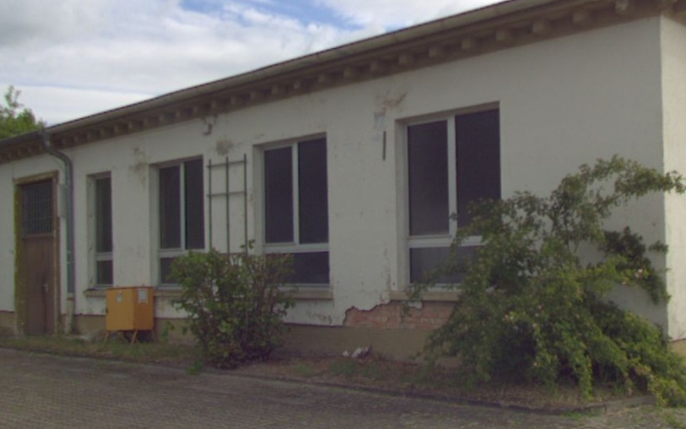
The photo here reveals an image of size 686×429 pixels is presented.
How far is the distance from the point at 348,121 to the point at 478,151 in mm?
6756

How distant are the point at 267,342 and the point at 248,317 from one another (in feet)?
1.53

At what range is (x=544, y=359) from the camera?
8336 mm

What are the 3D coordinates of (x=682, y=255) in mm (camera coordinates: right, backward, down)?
(3511, -8531, 409)

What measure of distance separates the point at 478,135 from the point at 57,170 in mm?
8759

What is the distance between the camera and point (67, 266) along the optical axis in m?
17.0

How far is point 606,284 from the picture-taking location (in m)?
7.29

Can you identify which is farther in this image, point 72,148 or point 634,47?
point 72,148

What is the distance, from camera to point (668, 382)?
748cm

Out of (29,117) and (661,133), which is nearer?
(661,133)

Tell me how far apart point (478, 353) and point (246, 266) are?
472 cm

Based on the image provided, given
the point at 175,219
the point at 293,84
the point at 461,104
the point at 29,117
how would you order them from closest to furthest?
the point at 461,104 → the point at 293,84 → the point at 175,219 → the point at 29,117

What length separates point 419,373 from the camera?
30.9 ft

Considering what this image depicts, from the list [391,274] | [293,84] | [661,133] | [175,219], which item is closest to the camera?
[661,133]

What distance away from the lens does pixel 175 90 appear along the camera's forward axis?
13.5 metres

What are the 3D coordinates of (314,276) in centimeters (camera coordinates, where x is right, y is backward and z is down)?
(-41, -1232, 89)

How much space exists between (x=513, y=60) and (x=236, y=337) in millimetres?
4876

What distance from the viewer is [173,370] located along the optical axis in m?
11.5

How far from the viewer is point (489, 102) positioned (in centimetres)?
1005

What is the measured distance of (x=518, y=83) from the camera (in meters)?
9.65

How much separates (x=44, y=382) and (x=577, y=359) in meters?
6.75

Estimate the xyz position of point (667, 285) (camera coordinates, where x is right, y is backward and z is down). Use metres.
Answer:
(3.27, -8.31, 0.69)

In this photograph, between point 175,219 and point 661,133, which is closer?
point 661,133
